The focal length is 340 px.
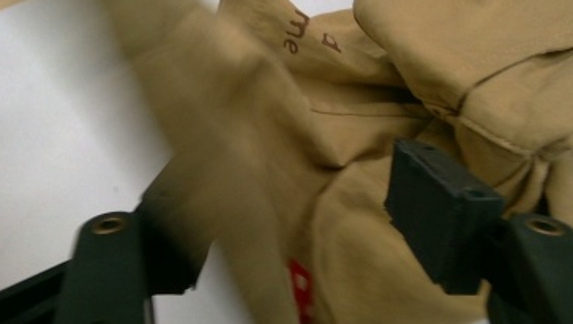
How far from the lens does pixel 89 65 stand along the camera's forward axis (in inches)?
9.07

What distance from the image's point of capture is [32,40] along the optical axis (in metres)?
0.251

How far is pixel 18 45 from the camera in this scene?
24.8 cm

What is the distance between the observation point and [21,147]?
0.632 feet

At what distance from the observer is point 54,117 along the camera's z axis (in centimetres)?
20.5

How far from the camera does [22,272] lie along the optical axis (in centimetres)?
15.2

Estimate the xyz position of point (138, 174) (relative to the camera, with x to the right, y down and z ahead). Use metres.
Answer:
(-0.078, 0.007, 0.178)

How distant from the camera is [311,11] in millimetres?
248

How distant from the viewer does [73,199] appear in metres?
0.172

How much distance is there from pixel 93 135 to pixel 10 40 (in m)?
0.137

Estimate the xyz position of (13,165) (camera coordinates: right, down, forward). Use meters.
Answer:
(-0.152, 0.002, 0.186)

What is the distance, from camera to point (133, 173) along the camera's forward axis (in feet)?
0.586

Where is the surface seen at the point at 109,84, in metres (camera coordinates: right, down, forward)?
(-0.115, -0.050, 0.218)
